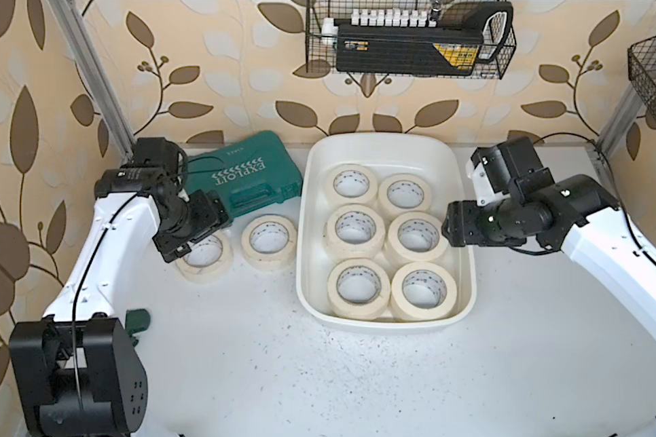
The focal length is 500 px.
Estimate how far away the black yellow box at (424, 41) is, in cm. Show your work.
Real size ~ 11.7 cm
Edges: (424, 7), (424, 75)
Apparent size = 75 - 7 = 68 px
Distance from the camera = focal length * real size / apparent size = 500 * 11.7 / 68 = 86.0 cm
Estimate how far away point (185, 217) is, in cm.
73.0
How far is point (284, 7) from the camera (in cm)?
98.7
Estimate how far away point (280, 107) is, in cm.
118.0
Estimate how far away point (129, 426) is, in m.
0.47
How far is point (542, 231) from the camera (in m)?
0.58
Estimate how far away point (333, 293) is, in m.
0.90
